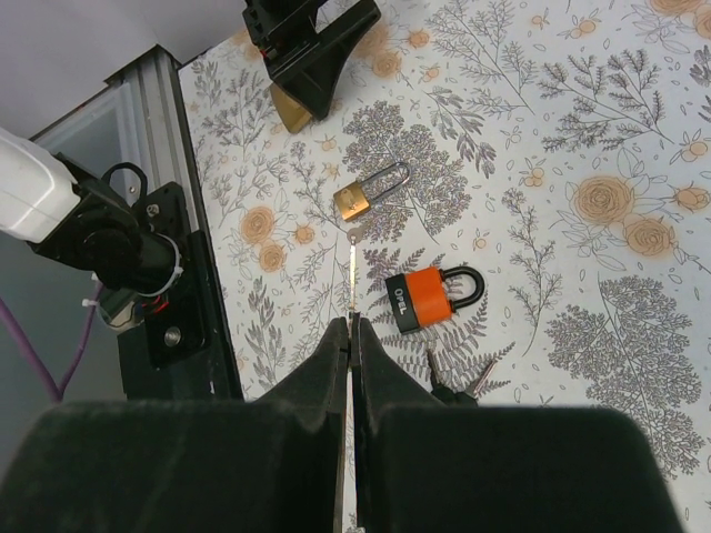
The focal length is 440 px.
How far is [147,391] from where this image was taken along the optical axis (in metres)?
0.431

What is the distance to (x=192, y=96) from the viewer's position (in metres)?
0.520

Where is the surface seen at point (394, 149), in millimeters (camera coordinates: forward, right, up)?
(399, 36, 112)

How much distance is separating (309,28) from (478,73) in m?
0.153

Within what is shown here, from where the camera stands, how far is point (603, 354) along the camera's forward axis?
29.6 centimetres

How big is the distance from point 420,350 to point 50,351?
0.433 m

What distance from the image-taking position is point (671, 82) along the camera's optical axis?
0.326 metres

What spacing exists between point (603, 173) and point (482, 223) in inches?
3.75

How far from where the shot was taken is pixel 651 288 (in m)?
0.296

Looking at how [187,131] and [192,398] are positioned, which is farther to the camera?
[187,131]

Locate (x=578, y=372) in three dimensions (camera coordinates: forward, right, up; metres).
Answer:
(0.299, 0.154, -0.070)

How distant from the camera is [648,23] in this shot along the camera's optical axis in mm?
343

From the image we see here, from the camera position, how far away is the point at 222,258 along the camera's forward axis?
43.7 centimetres

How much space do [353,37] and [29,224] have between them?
0.282m

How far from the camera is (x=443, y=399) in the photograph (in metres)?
0.320

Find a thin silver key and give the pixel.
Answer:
(352, 272)

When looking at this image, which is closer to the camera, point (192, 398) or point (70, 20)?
point (192, 398)
